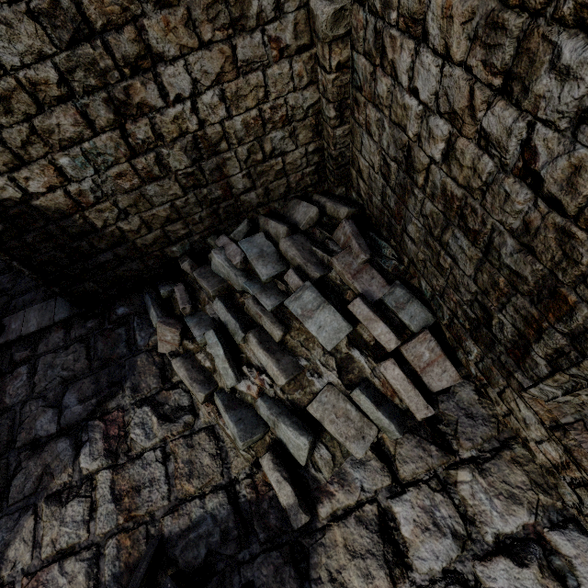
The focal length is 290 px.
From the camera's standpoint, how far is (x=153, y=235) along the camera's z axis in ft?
17.4

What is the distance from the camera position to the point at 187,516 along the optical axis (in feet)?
12.9

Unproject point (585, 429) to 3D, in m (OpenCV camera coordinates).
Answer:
(2.71, 1.26, 2.73)

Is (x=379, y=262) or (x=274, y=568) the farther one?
(x=379, y=262)

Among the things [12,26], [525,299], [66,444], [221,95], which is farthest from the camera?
[66,444]

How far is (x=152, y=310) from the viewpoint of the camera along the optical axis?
18.0 ft

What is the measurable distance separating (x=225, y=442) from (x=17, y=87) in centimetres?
500

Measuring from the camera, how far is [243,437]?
3.85 metres

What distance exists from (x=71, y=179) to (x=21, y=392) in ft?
13.4

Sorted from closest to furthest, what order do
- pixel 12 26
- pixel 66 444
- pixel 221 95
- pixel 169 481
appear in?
pixel 12 26 → pixel 221 95 → pixel 169 481 → pixel 66 444

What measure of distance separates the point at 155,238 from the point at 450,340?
204 inches

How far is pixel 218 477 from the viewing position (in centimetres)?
409

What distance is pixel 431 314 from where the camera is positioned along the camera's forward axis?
13.9ft

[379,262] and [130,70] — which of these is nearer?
[130,70]

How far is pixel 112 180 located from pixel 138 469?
4.28 meters

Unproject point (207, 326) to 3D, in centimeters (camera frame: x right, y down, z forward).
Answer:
(-136, 51, 462)

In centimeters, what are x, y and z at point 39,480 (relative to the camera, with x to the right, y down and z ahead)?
(-394, 287, 454)

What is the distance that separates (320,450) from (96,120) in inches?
201

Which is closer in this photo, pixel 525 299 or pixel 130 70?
pixel 525 299

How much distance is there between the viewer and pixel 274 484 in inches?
144

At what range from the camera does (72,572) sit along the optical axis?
385 cm

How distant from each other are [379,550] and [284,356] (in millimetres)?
2462

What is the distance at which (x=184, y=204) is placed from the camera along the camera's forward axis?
5012mm
